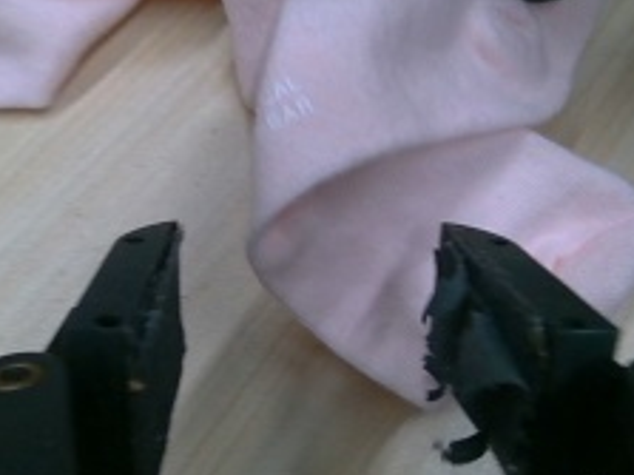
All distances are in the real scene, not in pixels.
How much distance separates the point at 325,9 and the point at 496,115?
0.117ft

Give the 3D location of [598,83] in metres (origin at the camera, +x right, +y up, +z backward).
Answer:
(0.071, 0.039, -0.164)

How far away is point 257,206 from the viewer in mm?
85

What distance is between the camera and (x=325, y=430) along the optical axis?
11.8 cm

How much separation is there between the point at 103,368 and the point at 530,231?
83mm

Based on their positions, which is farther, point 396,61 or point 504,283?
point 396,61

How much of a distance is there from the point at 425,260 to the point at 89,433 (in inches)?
2.39

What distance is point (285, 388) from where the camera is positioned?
121mm

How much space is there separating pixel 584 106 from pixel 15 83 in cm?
13.8

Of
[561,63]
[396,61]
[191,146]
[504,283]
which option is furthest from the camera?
[191,146]

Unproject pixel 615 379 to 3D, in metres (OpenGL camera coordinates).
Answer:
(0.030, -0.014, -0.064)

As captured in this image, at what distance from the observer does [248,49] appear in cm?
13.7

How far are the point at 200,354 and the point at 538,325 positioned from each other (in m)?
0.07

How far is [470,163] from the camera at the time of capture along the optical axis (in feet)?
0.36

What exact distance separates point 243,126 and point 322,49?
0.06m

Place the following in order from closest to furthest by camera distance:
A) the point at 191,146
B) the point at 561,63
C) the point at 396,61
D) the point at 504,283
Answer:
1. the point at 504,283
2. the point at 396,61
3. the point at 561,63
4. the point at 191,146

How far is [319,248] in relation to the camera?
0.308 feet

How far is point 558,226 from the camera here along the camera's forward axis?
0.397 feet

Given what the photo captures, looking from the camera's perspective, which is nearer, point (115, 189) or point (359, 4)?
point (359, 4)

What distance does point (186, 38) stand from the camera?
0.508 feet

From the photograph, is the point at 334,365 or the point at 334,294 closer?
the point at 334,294

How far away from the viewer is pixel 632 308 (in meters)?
0.14

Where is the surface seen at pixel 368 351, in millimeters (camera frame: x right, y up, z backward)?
(8, -19, -102)
